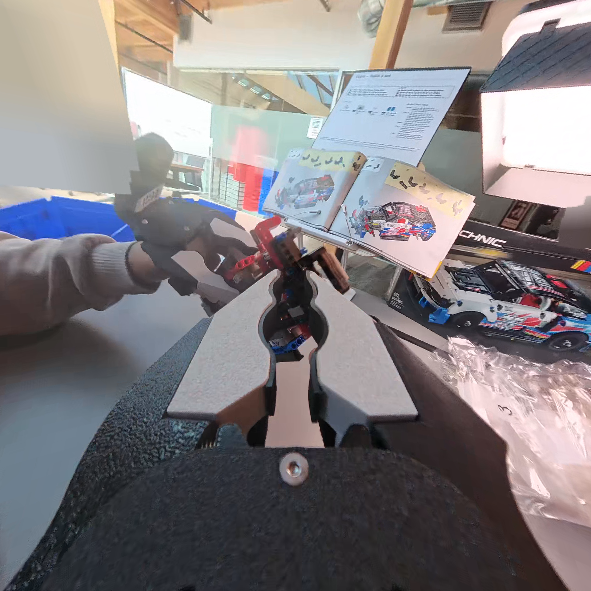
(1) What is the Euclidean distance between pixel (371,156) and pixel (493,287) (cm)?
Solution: 38.7 centimeters
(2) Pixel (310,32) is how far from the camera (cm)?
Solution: 359.8 centimeters
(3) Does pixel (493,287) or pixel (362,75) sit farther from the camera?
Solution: Pixel (362,75)
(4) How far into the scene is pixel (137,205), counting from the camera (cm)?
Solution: 25.2 centimeters
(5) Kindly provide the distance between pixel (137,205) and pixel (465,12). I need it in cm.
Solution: 432.6 centimeters
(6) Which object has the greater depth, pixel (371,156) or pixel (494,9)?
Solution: Pixel (494,9)
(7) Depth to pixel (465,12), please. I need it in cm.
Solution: 267.9 centimeters
